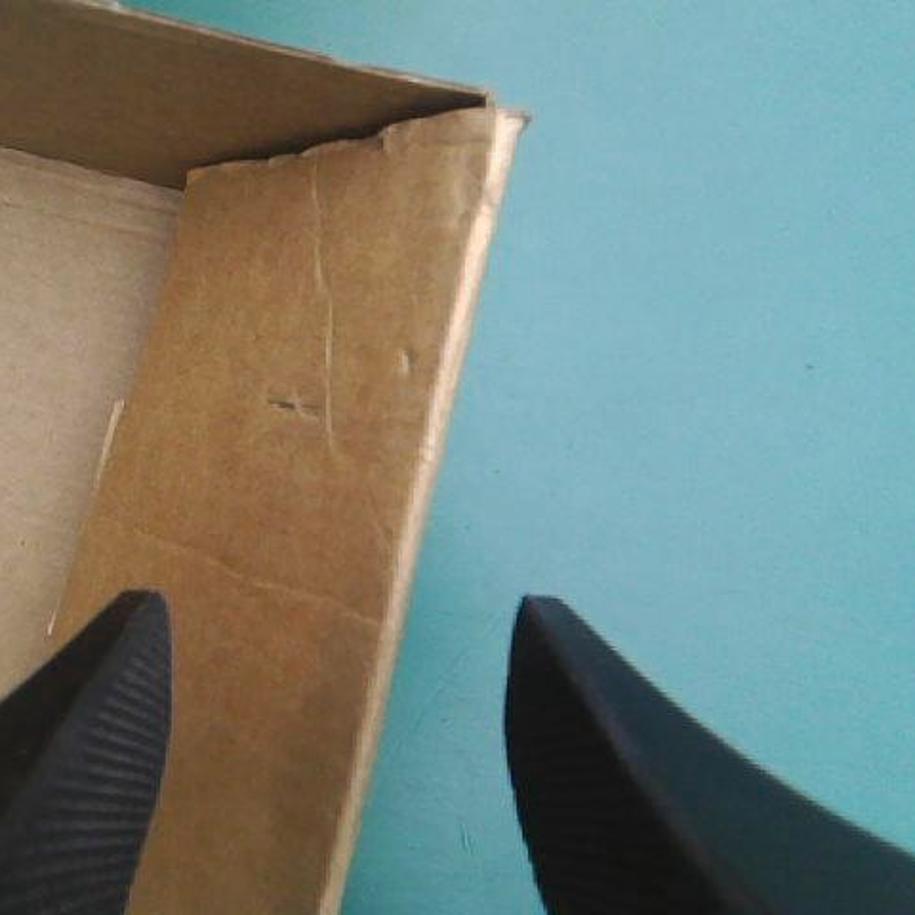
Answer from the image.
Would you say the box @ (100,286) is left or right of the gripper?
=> Left
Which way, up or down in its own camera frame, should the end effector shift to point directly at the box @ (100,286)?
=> Up
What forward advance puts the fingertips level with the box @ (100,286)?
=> 5.9 in
